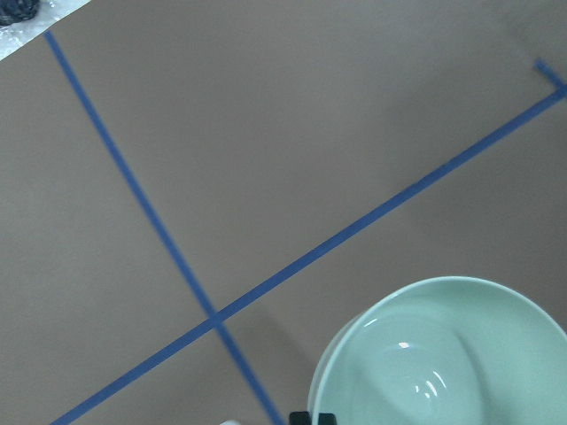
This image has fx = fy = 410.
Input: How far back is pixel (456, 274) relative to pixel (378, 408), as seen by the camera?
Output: 5.6 inches.
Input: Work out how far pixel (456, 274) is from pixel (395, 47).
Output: 9.1 inches.
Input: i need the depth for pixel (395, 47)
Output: 16.3 inches.
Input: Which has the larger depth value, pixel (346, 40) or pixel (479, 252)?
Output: Pixel (346, 40).
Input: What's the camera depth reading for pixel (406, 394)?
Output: 8.7 inches.
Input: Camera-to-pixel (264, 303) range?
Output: 14.9 inches.
